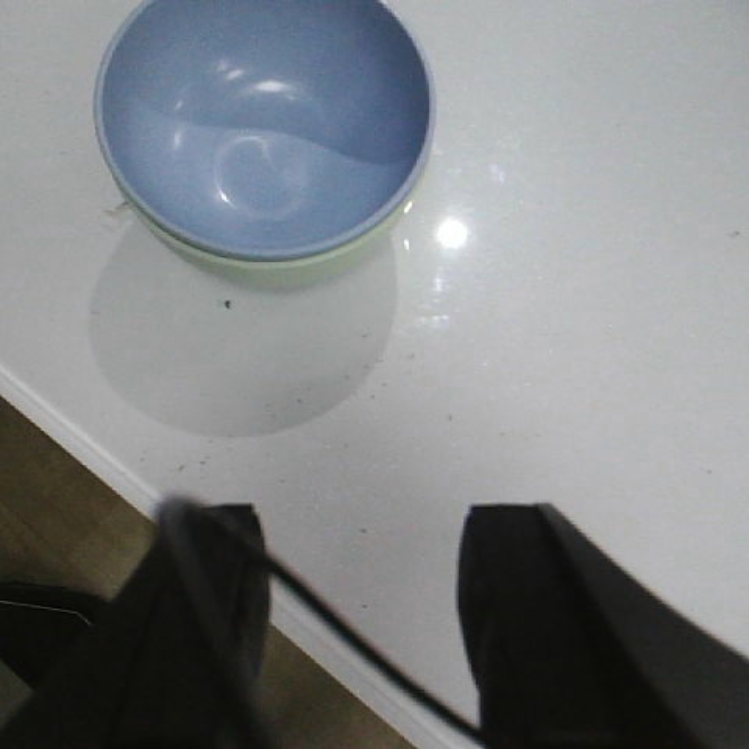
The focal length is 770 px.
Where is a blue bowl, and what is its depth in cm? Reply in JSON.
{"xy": [264, 125], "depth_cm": 36.8}
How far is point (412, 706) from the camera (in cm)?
29.0
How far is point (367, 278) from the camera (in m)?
0.36
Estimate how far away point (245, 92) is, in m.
0.36
